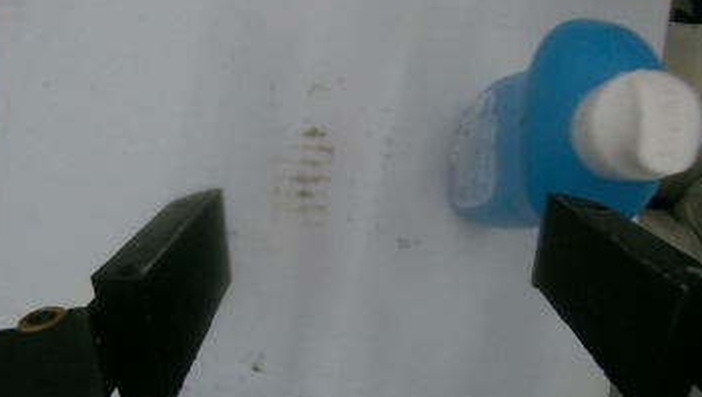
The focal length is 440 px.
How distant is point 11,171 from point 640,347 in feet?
1.335

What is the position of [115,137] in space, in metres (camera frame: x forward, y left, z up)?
(0.326, 0.180, 0.047)

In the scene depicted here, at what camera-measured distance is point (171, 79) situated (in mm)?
324

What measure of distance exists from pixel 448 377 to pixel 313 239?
5.57 inches

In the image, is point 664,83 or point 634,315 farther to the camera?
point 664,83

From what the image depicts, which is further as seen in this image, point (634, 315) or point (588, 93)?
point (588, 93)

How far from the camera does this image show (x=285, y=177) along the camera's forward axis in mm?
322

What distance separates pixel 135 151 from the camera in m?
0.326

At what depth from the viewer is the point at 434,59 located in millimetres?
318

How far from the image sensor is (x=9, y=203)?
329 mm

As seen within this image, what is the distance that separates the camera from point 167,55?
0.324 meters

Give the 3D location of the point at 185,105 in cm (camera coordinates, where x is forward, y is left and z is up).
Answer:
(32.4, 12.5, 7.0)

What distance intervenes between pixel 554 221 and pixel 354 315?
9.53 inches

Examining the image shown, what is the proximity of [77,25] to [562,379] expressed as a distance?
0.450 meters

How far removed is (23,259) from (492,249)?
0.357 m

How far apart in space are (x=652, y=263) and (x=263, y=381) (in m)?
0.305

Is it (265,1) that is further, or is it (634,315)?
(265,1)

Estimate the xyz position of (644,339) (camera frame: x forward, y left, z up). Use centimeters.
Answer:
(7.2, -4.8, -2.3)

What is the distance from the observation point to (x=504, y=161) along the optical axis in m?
0.195

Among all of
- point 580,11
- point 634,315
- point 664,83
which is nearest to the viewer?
point 634,315

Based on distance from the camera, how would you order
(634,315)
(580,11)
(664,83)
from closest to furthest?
(634,315) < (664,83) < (580,11)

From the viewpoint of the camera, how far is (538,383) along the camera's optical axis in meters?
0.318

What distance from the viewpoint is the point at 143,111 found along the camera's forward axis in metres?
0.325
